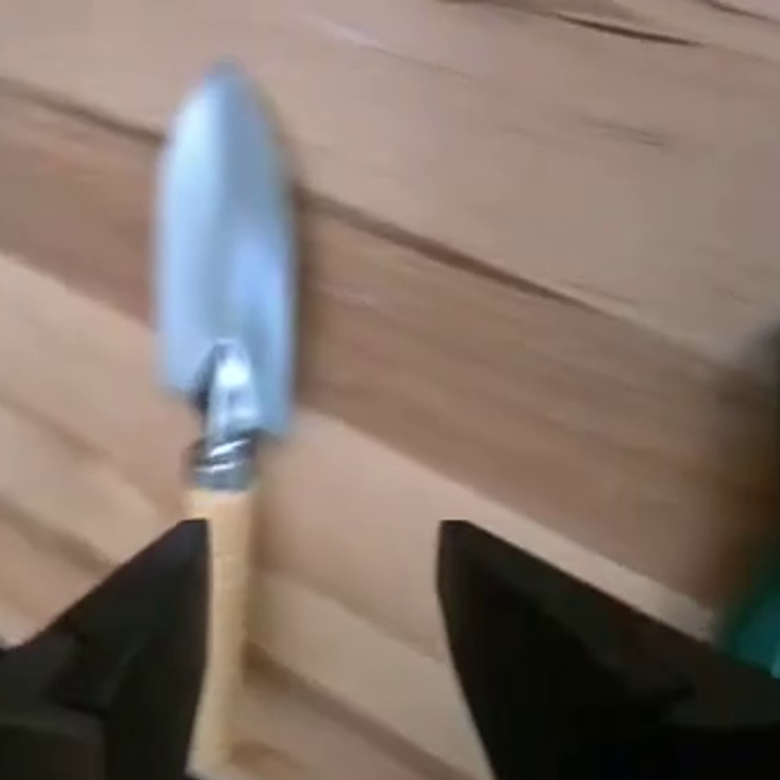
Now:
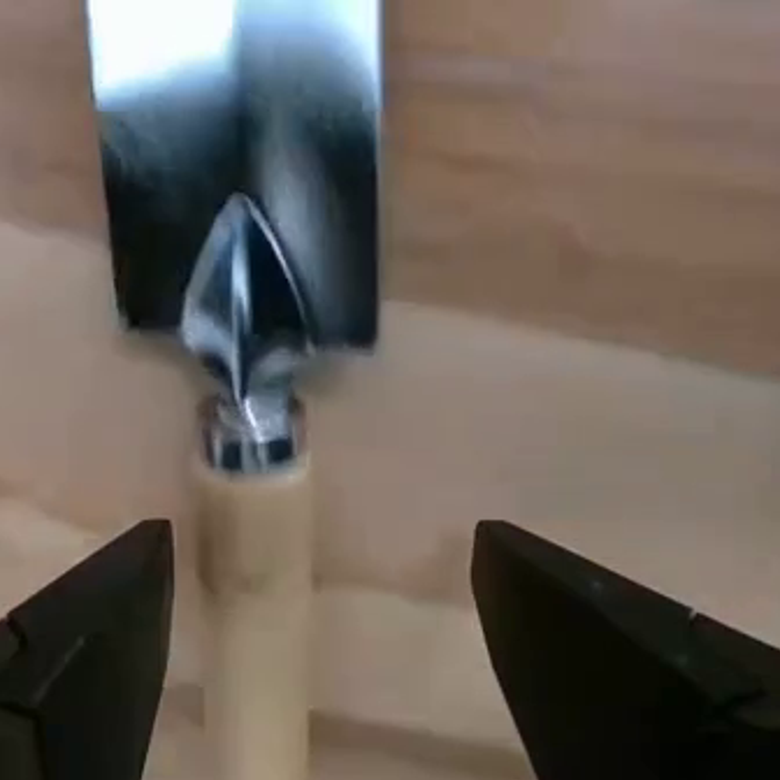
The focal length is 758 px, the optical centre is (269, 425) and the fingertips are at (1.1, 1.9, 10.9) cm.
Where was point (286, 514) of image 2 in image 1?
[237, 519]
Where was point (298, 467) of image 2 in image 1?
[248, 492]
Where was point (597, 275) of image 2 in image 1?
[427, 427]
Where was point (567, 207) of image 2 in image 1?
[409, 383]
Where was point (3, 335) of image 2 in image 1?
[102, 367]
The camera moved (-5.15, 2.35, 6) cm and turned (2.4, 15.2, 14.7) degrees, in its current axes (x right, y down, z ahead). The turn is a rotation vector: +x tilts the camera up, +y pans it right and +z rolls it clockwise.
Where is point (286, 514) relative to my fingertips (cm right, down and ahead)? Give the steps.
In image 1: (237, 519)
Lens distortion: small
Without the rotation = (237, 519) rotated by (-2.4, -15.2, -14.7) degrees = (61, 588)
Parallax in x = 61 - 286 = -225 px
Pixels from centre = 61 - 269 = -208 px
Depth = (focal length * move right - pixels from centre * move ahead) / parallax = (758 * (-5.15) - (-208) * 6) / (-225) = (-3903.7 - (-1248)) / (-225) = -2655.7 / (-225) = 11.8 cm
Right of the camera = (x - centre x) * depth / focal length = (286 - 269) * 11.8 / 758 = 0.3 cm
Down from the camera = (y - centre y) * depth / focal length = (514 - 425) * 11.8 / 758 = 1.4 cm
Offset = (right, down, depth) - fingertips = (0.3, 1.4, 11.8) - (1.1, 1.9, 10.9) = (-0.8, -0.5, 0.9) cm
Is that point where the fingertips would close? maybe
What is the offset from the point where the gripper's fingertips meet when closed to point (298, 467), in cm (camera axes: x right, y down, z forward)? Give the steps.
In image 1: (248, 492)
Lens distortion: small
Without the rotation = (248, 492) rotated by (-2.4, -15.2, -14.7) degrees = (65, 557)
Parallax in x = 65 - 298 = -233 px
Pixels from centre = 65 - 269 = -204 px
Depth = (focal length * move right - pixels from centre * move ahead) / parallax = (758 * (-5.15) - (-204) * 6) / (-233) = (-3903.7 - (-1224)) / (-233) = -2679.7 / (-233) = 11.5 cm
Right of the camera = (x - centre x) * depth / focal length = (298 - 269) * 11.5 / 758 = 0.4 cm
Down from the camera = (y - centre y) * depth / focal length = (467 - 425) * 11.5 / 758 = 0.6 cm
Offset = (right, down, depth) - fingertips = (0.4, 0.6, 11.5) - (1.1, 1.9, 10.9) = (-0.7, -1.3, 0.6) cm
Is that point where the fingertips would close? maybe
